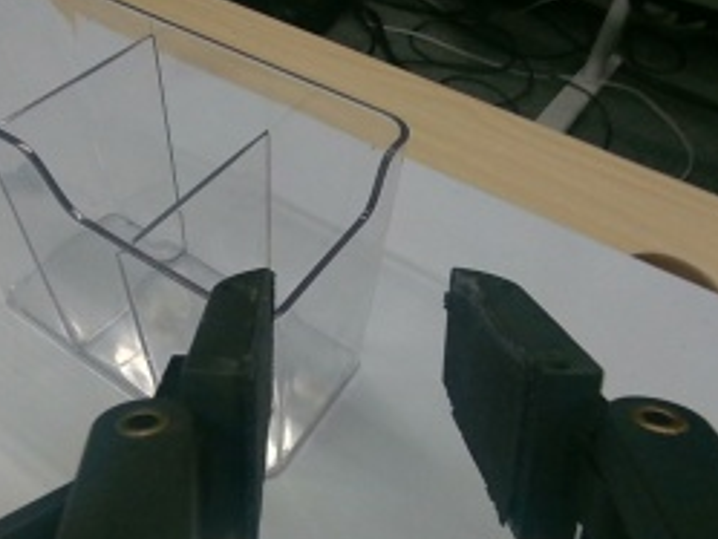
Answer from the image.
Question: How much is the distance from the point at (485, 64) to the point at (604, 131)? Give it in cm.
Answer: Approx. 33.6 centimetres.

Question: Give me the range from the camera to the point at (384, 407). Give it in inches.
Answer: Approx. 8.5 inches.

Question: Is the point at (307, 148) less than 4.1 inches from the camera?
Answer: Nope.

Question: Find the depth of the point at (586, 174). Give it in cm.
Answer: Approx. 34.8 centimetres.

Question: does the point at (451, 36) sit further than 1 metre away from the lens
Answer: Yep.

